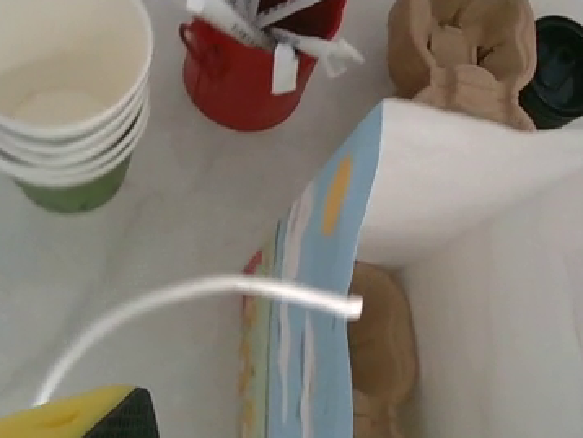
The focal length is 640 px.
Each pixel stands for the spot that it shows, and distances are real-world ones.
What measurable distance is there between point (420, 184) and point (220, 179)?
0.221m

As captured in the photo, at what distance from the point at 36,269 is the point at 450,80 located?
0.988 ft

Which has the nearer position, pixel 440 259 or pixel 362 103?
pixel 440 259

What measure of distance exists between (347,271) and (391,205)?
0.413 ft

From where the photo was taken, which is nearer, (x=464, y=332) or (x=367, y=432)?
(x=464, y=332)

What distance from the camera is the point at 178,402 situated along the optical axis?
0.422m

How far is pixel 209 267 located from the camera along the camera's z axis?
450 millimetres

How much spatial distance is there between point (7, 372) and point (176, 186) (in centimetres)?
15.3

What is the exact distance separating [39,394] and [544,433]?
0.948ft

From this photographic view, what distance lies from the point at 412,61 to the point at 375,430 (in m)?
0.250

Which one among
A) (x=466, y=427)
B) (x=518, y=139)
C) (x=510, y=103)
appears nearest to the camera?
(x=518, y=139)

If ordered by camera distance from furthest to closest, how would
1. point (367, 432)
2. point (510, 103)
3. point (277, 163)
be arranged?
point (277, 163), point (510, 103), point (367, 432)

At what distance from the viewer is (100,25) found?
320mm

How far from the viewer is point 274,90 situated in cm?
30.4

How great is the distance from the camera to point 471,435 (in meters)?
0.344

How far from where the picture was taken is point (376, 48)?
534 millimetres

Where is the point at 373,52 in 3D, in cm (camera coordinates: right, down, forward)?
(7.0, -14.1, 53.2)

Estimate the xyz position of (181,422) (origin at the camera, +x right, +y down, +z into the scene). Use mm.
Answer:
(-67, 126, 419)

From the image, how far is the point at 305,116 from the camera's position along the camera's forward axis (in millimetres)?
500

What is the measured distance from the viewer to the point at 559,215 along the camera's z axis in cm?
27.4

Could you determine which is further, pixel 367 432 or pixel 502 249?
pixel 367 432

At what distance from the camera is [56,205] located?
40.3cm

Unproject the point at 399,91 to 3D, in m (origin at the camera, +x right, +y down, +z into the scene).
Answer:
(0.084, -0.098, 0.483)
